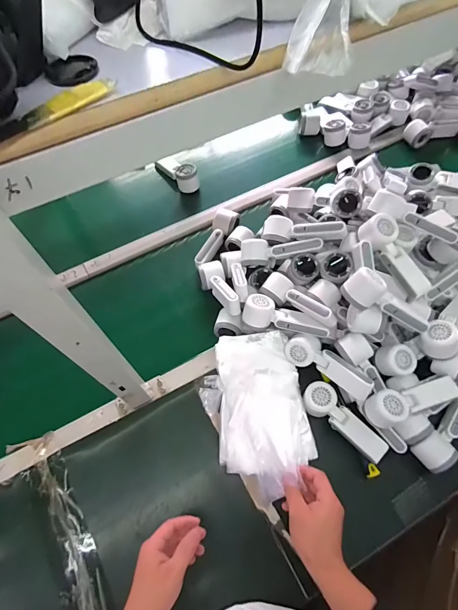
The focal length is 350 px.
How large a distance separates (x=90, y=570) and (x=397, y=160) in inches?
49.36

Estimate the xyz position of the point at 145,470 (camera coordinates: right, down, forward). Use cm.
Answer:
(-15.2, 30.1, 61.7)

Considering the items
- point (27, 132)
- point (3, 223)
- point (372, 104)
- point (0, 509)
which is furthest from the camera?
point (372, 104)

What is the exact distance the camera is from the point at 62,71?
263 millimetres

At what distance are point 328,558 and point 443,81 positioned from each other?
4.290 feet

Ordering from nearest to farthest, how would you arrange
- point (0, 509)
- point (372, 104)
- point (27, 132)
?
point (27, 132)
point (0, 509)
point (372, 104)

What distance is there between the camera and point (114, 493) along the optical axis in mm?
598

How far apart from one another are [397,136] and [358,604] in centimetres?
111.0

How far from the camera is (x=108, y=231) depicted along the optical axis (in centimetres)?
100.9

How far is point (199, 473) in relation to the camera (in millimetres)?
609

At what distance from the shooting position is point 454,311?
0.65 meters

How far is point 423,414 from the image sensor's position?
2.071ft

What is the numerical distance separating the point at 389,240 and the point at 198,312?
411 mm

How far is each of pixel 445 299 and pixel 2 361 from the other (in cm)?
97.0

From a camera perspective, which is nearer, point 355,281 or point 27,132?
point 27,132

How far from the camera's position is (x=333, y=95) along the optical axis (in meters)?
1.08

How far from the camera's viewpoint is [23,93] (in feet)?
0.81

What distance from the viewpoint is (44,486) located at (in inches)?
23.74

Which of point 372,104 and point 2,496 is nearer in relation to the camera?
point 2,496

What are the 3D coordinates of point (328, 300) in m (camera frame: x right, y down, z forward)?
(0.190, -0.007, 0.673)

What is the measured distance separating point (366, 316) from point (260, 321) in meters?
0.19

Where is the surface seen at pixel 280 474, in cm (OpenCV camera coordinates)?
(7.5, 25.2, 50.9)

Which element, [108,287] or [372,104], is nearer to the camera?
[108,287]
